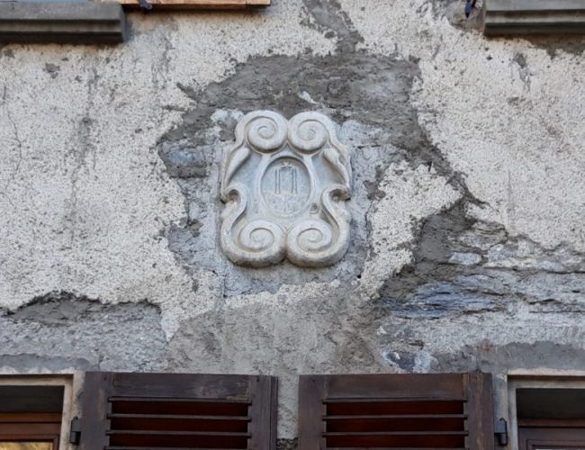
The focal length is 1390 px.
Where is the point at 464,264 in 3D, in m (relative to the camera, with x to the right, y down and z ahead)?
(0.55, 0.12, 4.40)

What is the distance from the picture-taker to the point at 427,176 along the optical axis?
4.53 m

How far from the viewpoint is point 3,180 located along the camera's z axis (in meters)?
4.57

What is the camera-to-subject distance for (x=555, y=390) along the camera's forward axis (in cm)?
422

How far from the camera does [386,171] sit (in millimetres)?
4551

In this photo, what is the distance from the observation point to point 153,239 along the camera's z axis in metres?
4.46

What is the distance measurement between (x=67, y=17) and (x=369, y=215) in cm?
123

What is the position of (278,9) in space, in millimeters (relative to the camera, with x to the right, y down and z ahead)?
(-48, -749, 4824)

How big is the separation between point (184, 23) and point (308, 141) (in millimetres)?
657

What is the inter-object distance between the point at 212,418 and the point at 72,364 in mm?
479

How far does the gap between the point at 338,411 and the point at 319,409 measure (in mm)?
62

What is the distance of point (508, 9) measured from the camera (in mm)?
4676

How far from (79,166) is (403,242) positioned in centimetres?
110

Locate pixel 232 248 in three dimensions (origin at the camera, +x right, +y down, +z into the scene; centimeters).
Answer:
(-19, 8, 440)

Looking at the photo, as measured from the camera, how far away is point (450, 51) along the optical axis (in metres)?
4.73

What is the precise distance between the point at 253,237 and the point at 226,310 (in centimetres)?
25

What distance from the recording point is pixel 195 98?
468 cm

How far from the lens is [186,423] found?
4.14 metres
